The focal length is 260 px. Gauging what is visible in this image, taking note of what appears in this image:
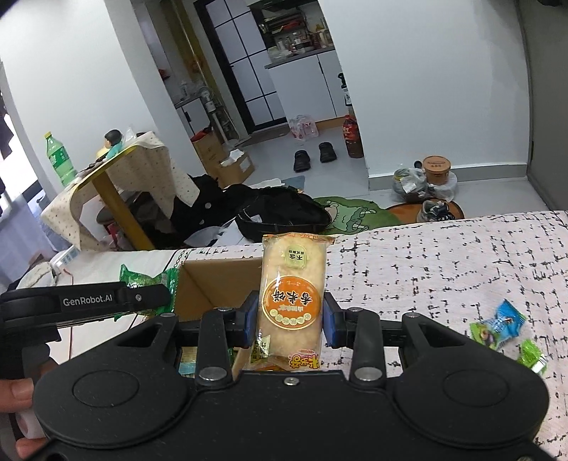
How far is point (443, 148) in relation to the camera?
43.35 inches

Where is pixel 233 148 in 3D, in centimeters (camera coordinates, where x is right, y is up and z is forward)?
(-67.6, 98.9, 290.3)

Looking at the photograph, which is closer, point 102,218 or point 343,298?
point 343,298

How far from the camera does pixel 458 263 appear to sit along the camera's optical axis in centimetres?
29.3

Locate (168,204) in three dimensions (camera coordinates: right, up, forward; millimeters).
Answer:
(-633, 150, 1247)

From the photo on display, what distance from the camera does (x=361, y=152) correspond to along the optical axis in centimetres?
164.4

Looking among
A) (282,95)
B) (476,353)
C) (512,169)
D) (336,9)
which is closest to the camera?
(476,353)

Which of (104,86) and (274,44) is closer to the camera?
(104,86)

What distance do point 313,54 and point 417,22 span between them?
4.678ft

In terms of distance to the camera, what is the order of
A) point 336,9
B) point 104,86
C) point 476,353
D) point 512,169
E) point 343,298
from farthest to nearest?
point 104,86 > point 512,169 > point 336,9 > point 343,298 > point 476,353

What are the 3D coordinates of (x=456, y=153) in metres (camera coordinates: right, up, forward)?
(0.819, 0.402, 1.093)

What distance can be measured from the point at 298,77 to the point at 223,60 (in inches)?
45.48

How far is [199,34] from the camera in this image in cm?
235.3

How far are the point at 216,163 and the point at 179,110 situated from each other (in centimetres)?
95.9

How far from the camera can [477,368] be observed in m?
0.05

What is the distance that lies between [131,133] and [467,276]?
99.9 cm

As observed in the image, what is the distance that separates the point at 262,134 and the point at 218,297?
2.92 metres

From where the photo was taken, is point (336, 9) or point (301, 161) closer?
point (336, 9)

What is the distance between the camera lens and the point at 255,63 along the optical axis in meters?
2.56

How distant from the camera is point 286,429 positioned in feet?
0.13

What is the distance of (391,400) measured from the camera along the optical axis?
0.05 meters

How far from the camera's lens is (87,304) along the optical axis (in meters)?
0.10

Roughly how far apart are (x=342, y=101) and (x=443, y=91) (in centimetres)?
141.0
